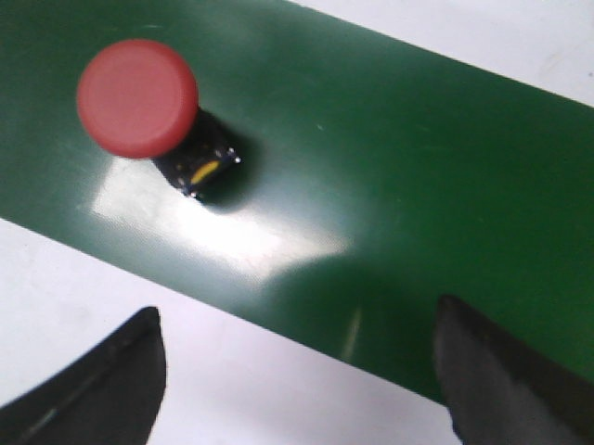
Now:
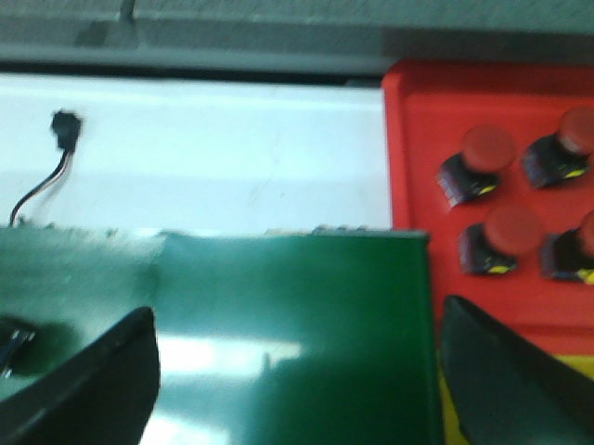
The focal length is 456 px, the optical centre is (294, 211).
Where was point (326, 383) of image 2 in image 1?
out of view
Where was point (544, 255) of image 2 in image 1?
out of view
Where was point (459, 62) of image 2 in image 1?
out of view
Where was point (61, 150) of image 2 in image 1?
out of view
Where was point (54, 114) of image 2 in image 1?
out of view
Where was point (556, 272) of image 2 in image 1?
out of view
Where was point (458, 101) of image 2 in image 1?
out of view
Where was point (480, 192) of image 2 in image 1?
out of view
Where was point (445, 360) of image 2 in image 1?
on the gripper
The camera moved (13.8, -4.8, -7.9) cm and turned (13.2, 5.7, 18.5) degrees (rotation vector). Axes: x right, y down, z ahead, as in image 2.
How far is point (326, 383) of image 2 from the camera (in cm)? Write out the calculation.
In image 1: out of view, so can't triangulate
Depth ≈ 27.8 cm
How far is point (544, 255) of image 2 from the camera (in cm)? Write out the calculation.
In image 1: out of view, so can't triangulate
Depth ≈ 35.4 cm
